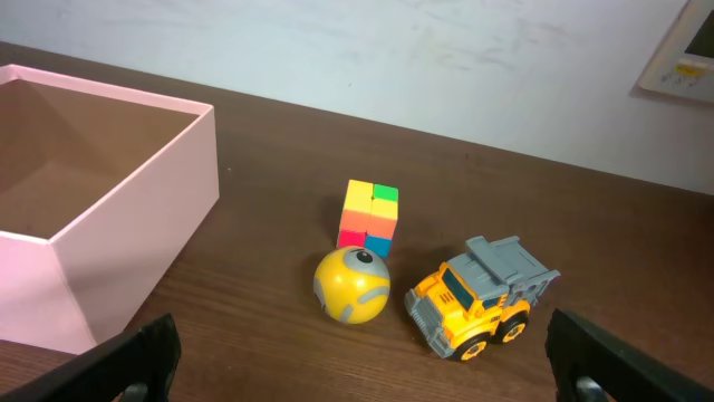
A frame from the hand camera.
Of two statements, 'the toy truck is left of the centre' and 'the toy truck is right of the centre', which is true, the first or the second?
the second
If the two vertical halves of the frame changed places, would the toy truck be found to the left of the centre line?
yes
